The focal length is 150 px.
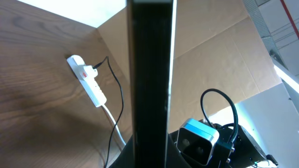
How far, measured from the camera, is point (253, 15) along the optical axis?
8.690ft

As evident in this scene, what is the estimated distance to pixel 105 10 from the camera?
80.1cm

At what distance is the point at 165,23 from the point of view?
0.140ft

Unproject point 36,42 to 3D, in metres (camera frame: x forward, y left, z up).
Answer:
(0.449, 0.341, 0.126)

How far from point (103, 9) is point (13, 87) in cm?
61.3

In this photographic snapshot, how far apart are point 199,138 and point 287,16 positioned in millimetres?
3385

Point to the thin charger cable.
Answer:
(122,95)

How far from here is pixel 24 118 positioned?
0.318 metres

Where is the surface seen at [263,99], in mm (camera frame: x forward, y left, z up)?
(3225, -2411, -330)

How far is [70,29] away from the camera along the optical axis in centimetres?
66.4

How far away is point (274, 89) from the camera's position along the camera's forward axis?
123.79 inches

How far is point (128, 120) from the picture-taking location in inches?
29.10

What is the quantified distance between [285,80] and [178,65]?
2.597m

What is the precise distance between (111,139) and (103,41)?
62.6cm

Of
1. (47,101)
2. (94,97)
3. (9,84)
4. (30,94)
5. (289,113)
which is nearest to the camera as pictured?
(9,84)

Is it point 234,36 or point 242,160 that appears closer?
point 242,160

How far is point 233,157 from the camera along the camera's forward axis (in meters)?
0.230

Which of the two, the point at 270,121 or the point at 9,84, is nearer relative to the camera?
the point at 9,84
